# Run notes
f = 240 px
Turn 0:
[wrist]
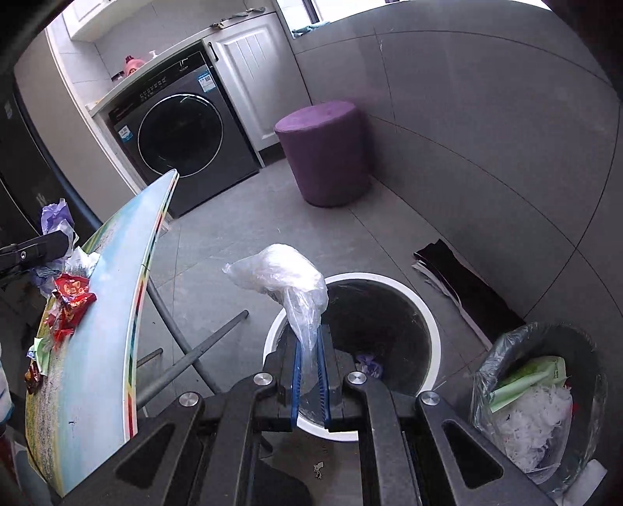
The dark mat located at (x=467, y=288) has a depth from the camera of 0.541 m.
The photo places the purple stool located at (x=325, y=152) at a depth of 0.728 m.
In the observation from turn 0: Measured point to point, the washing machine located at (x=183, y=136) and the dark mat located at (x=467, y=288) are 1.396 m apart.
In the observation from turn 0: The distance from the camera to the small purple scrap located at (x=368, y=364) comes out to 0.455 m.
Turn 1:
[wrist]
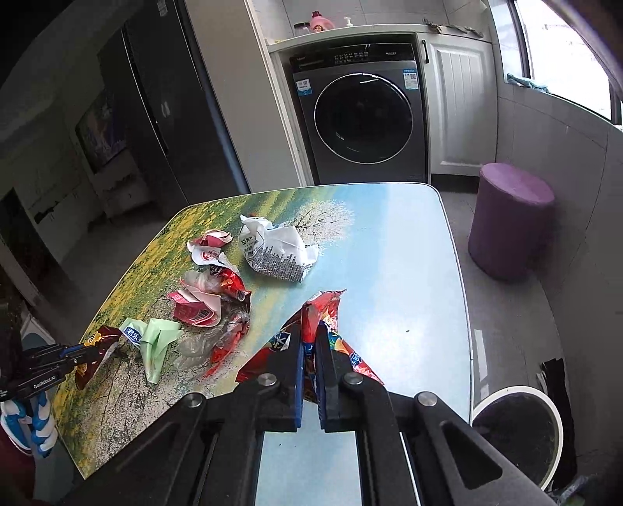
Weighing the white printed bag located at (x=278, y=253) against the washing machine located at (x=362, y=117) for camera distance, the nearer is the white printed bag.
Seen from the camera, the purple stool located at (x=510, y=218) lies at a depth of 0.533 m.
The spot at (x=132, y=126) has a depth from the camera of 1.158 m.
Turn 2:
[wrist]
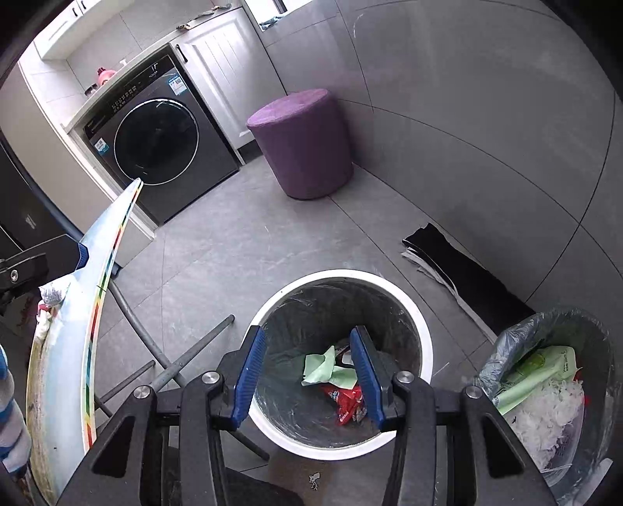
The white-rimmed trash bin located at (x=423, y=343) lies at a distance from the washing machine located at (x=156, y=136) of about 1.353 m.
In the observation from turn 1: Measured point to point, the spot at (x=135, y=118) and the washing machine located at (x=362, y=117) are 1.539 m apart.
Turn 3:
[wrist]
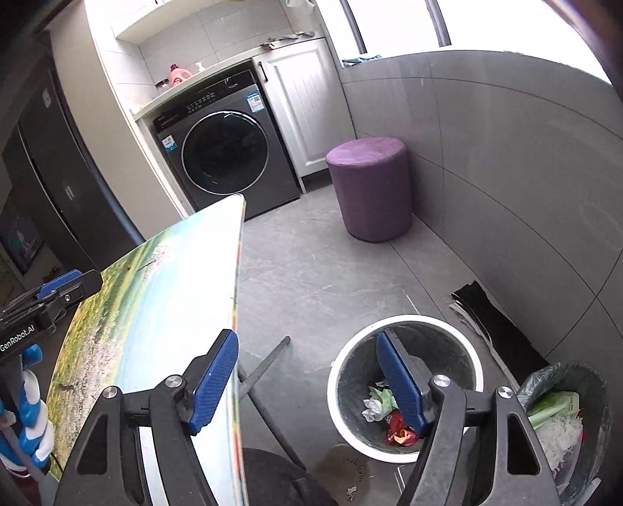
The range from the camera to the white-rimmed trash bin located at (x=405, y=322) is 0.387 m.
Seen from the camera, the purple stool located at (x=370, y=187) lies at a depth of 0.769 m.
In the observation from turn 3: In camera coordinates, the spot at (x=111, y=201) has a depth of 1.032 m.
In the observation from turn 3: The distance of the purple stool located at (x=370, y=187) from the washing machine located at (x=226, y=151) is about 0.813 m.
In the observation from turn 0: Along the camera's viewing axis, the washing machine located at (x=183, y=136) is 0.993 m out.
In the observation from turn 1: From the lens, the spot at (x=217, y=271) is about 0.275 m away.
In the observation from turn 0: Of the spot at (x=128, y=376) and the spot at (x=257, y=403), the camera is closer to the spot at (x=257, y=403).
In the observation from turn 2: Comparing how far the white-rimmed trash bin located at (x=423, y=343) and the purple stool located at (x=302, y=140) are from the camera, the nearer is the white-rimmed trash bin.
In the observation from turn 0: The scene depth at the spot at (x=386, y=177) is 0.865 m.
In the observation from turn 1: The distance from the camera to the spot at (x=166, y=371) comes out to 0.219 m.
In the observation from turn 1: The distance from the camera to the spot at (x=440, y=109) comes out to 0.834 m.
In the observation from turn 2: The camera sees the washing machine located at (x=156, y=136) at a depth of 0.897 m.
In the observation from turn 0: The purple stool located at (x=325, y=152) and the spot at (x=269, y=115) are 0.680 m apart.
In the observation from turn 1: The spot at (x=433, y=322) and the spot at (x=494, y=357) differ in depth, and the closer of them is the spot at (x=433, y=322).
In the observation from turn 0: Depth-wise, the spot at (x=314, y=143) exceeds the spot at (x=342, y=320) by 0.255 m.
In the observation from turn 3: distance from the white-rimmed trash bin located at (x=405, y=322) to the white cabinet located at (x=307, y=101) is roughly 1.224 m
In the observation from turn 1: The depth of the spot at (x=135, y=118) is 1.106 m.
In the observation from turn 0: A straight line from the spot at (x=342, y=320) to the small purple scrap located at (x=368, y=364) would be 0.114 m long.
